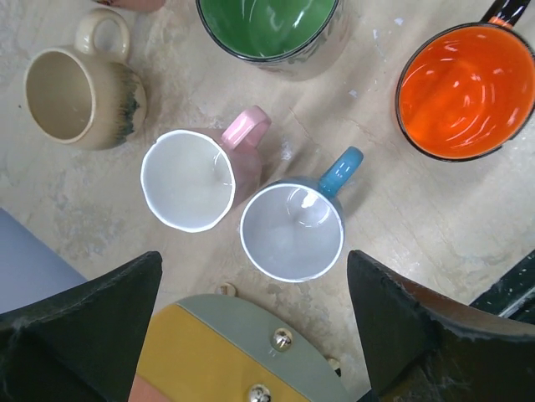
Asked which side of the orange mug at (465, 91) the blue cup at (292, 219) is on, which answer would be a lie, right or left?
Right.
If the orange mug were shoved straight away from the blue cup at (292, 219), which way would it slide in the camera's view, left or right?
Right.
